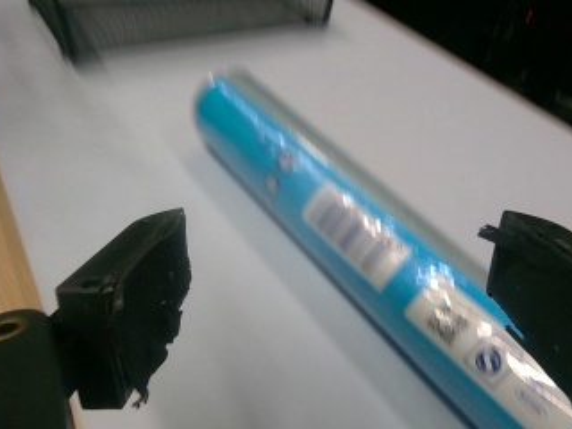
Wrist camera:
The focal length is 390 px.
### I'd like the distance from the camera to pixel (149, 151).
299 mm

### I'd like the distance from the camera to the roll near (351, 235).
204 mm

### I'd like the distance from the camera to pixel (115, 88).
348 mm

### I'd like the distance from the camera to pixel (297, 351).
207 mm

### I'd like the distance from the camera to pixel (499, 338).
164 mm

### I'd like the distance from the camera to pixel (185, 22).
394 mm

